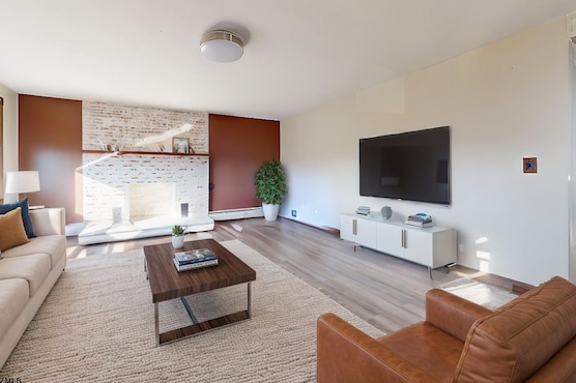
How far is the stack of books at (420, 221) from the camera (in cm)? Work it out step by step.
Edges: (404, 222), (433, 222)
True span ~ 37.3 cm
Span in the image = 433 - 404 = 29 px
Focal length ~ 270 px
Distance from the camera = focal length * true span / span in the image = 270 * 37.3 / 29 = 347.3 cm
